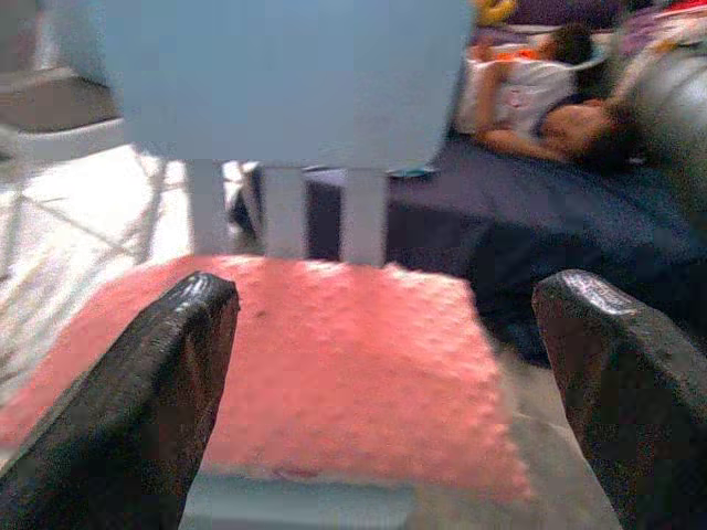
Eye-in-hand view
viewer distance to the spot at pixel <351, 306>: 0.434 m
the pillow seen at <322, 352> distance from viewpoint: 0.390 m
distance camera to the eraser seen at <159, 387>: no eraser in this image
